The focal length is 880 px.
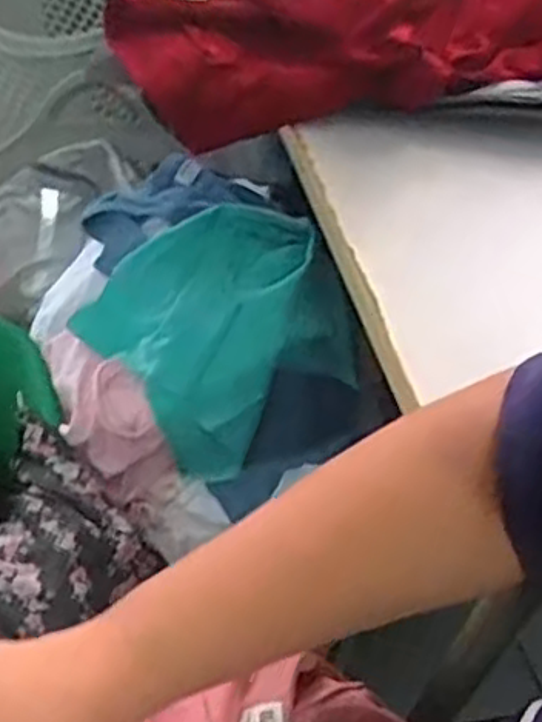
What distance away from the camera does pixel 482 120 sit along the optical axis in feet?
2.055

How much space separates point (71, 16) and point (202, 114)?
99.4 cm

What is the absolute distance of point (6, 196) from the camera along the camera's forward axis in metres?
1.155

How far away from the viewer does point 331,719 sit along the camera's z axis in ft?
1.549

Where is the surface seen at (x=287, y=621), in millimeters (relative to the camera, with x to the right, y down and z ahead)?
(6, 102, 340)

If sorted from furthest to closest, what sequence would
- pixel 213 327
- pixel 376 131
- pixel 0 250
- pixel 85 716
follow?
pixel 0 250 → pixel 213 327 → pixel 376 131 → pixel 85 716

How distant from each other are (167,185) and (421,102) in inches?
12.58

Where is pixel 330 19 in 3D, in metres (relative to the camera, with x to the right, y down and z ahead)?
(0.038, -0.231, 0.618)

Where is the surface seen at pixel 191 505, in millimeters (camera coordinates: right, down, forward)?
(-70, 126, 754)

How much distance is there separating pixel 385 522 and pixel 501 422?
6.8cm

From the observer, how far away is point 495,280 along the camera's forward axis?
568 mm

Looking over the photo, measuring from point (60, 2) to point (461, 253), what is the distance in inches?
45.24

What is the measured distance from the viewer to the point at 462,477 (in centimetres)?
36.6

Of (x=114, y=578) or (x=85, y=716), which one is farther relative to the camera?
(x=114, y=578)

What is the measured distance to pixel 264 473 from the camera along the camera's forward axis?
74.5 cm

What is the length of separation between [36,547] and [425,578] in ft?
1.225

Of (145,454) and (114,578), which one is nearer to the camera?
(114,578)

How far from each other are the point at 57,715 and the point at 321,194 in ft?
1.292

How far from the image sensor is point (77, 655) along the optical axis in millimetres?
304

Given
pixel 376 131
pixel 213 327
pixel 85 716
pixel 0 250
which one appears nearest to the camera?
pixel 85 716

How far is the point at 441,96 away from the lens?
62.6 cm

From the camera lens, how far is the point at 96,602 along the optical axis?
61.6 centimetres
